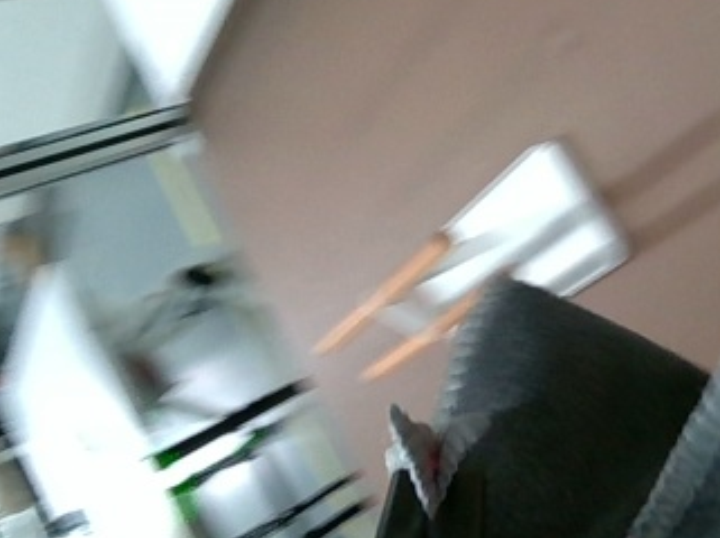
Query: Between the spot at pixel column 647, row 238 and the spot at pixel column 377, row 99, which is further from where the shot was taken? Answer in a sentence.
Result: The farther one is the spot at pixel column 377, row 99.
Query: From the viewpoint of this shot, is the spot at pixel column 180, row 135 under 79cm away? Yes or no?
Result: no
Query: How far does the spot at pixel column 301, row 332 lie from the point of view of this shot? Measure in centimetres. Answer in a sentence.
Result: It's about 111.1cm away.
Query: How far from the camera would you say the spot at pixel column 173, row 128 is? Measure in centimetres. Answer in a sentence.
Result: The spot at pixel column 173, row 128 sits about 116.0cm away.
Query: Find the real distance, not the image one, between the spot at pixel column 173, row 128 and the spot at pixel column 180, row 135. Measure in centimetres. Tell me briefly.
Result: Just about 1.2cm.
Query: Could you check if the spot at pixel column 330, row 243 is closer to the camera than 73cm? Yes or no?
Result: no
Query: distance from camera to the spot at pixel column 503, row 516? Measure in centimetres. Tell me briefly.
Result: Approximately 16.8cm.
Query: How far does the spot at pixel column 503, row 516 sit from the spot at pixel column 647, row 238? Measure in centimetres. Tell me briefly.
Result: roughly 45.7cm
